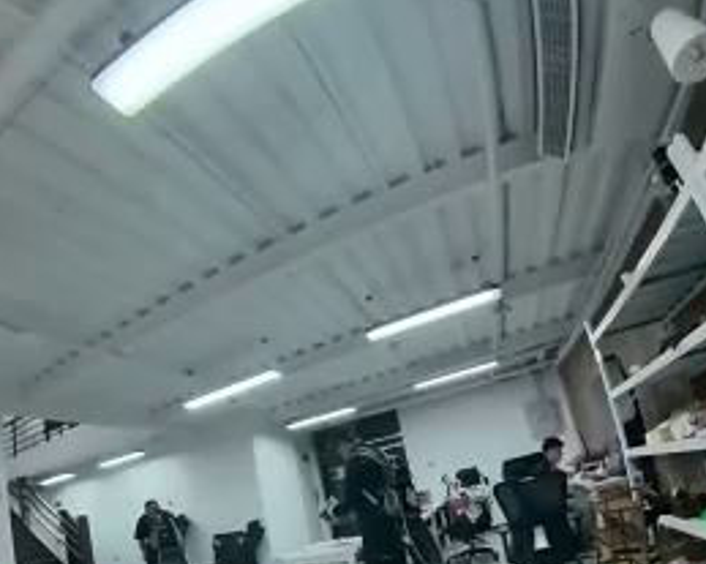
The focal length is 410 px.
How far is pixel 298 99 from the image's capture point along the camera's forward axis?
2.05m

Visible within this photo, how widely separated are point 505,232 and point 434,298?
3.337 ft

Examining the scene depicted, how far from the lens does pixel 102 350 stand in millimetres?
3091

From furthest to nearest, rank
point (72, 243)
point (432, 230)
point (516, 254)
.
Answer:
point (516, 254) → point (432, 230) → point (72, 243)

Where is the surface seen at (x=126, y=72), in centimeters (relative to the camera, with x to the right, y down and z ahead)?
(-66.9, -72.8, 125.6)

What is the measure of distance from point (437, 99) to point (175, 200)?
1467 mm

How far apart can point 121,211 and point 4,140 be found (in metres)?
0.75

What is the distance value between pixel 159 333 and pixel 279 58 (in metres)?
2.16

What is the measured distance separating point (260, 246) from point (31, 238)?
1446mm

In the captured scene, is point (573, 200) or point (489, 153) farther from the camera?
point (573, 200)

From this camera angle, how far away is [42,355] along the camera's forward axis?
3058 mm

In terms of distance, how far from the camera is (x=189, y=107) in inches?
73.75

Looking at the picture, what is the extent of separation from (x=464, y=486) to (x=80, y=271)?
4745 millimetres

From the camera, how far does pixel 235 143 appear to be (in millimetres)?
2134

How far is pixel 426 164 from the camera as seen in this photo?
2659 millimetres

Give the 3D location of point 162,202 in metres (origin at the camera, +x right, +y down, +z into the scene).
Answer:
(-1.031, -0.495, 2.268)

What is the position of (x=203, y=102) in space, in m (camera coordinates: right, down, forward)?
(-0.630, -0.852, 1.883)

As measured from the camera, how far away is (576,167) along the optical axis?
292.2 cm

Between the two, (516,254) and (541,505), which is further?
(516,254)

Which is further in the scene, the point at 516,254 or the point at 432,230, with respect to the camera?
the point at 516,254

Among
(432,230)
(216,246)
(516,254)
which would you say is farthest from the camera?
(516,254)

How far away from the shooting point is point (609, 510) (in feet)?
7.67

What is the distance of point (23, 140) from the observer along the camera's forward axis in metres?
1.59
